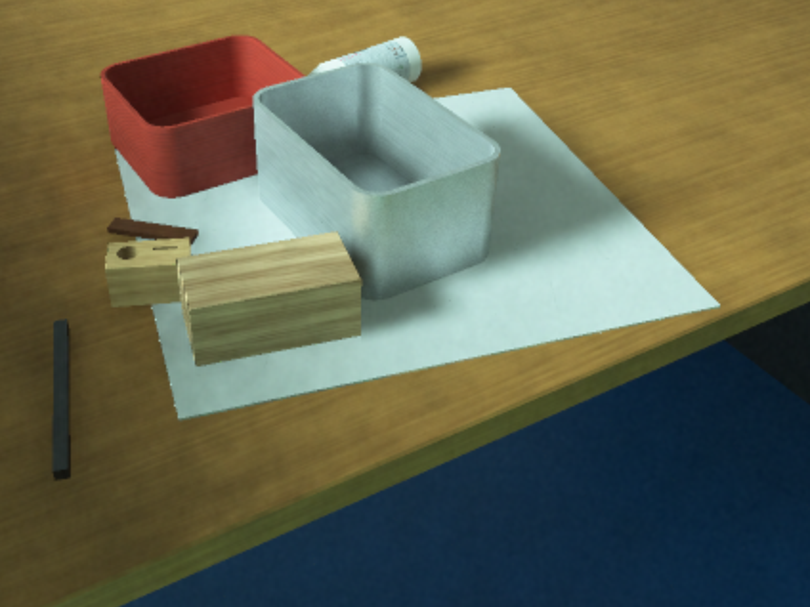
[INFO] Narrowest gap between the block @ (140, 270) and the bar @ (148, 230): 4 centimeters
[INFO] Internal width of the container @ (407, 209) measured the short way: 12 centimeters
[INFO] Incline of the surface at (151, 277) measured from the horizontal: 90 deg
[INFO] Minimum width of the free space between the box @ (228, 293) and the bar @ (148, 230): 8 centimeters
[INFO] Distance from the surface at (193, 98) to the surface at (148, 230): 21 centimeters
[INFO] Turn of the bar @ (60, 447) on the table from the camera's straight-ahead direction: 17 deg
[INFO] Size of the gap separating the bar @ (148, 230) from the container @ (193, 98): 4 centimeters
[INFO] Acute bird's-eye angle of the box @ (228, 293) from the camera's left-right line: 19 deg
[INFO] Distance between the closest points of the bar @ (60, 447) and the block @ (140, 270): 3 centimeters
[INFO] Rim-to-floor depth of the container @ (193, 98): 6 centimeters
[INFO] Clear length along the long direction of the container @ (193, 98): 15 centimeters
